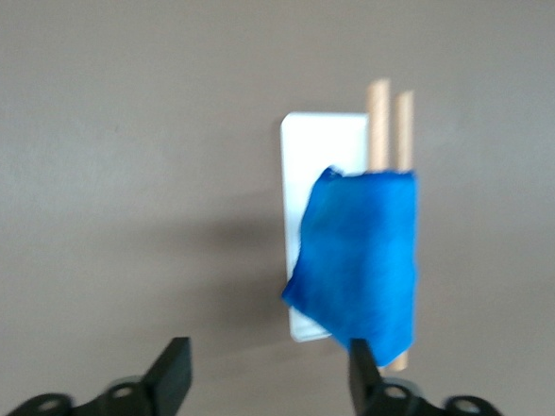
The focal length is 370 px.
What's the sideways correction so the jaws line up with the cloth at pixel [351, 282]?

5.8 centimeters right

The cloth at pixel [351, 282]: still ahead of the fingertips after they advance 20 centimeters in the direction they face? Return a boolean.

False

